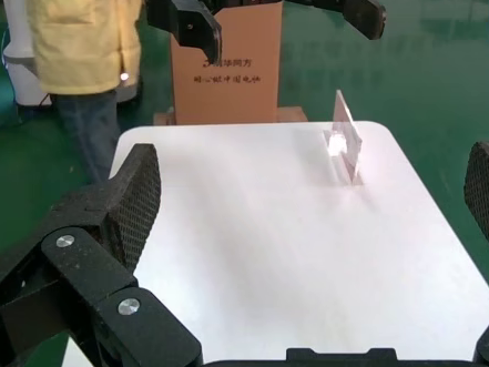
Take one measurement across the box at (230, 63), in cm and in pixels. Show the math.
Actual size ≈ 29.7 cm
Endpoints: (172, 65), (278, 62)
Size in pixels = √((278 - 172)² + (65 - 62)²) = 106 px
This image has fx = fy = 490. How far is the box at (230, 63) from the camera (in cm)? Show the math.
Depth = focal length × actual size / size in pixels = 490 × 29.7 / 106 = 137.3 cm
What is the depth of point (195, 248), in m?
0.669
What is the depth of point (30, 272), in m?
0.098
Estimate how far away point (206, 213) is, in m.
0.729
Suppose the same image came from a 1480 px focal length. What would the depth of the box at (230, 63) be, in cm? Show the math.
Depth = focal length × actual size / size in pixels = 1480 × 29.7 / 106 = 414.7 cm
